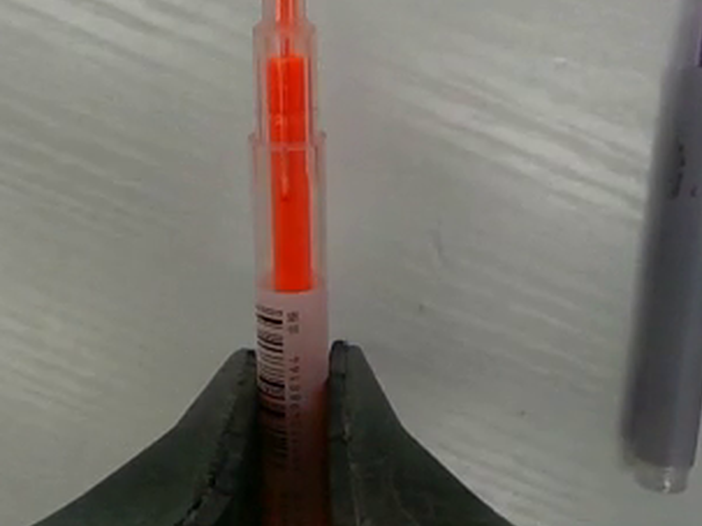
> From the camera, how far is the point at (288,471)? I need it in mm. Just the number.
126
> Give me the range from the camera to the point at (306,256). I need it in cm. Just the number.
13.0
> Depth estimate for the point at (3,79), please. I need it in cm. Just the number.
16.3
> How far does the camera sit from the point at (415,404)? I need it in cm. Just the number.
17.8
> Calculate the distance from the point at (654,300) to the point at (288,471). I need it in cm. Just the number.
8.4
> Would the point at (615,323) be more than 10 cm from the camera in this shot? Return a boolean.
True
